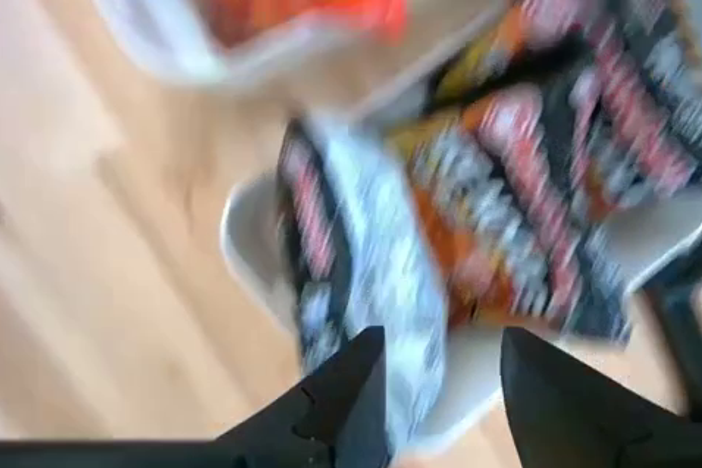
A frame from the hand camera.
Where is the dark packets at 542,191 left-right relative to the gripper fingers, and how far? Round it. Tell me briefly. Answer: Probably 5 centimetres to the right.
tell me up or down in the wrist image to point at the dark packets at 542,191
Tell me briefly. Answer: Up.
What's the approach-axis offset to the dark packets at 542,191 from the fingertips? Round it. Tell me briefly. Answer: 10 centimetres forward.
